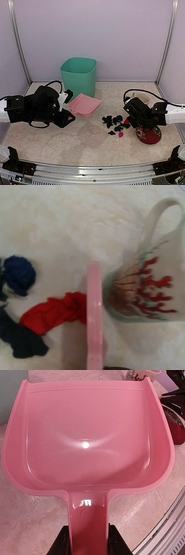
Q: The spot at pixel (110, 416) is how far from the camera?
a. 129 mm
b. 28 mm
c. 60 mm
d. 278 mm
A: a.
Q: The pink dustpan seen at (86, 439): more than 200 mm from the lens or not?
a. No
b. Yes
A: a.
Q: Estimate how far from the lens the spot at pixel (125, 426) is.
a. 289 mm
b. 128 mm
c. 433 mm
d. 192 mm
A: b.
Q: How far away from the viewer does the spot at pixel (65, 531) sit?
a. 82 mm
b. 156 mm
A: a.
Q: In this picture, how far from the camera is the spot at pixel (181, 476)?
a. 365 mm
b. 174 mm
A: a.
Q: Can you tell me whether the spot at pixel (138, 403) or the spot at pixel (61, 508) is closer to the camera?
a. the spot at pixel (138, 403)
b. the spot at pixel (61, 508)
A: a.
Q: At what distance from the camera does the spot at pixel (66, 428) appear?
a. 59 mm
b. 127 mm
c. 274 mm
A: b.
